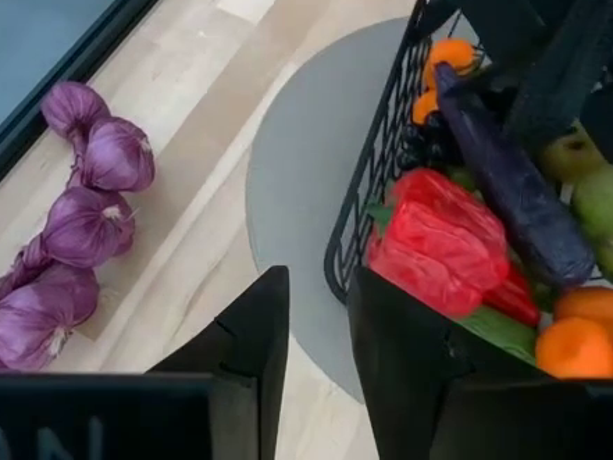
**The dark purple long vegetable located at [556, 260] is the target. Which way does the red pepper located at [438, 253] have to move in the image to reach it, right or left? Return JSON.**
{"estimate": "right"}

**Does forward motion of 10 in put the gripper's fingertips on the far side of the point level with the red pepper? Return JSON.**
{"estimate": true}

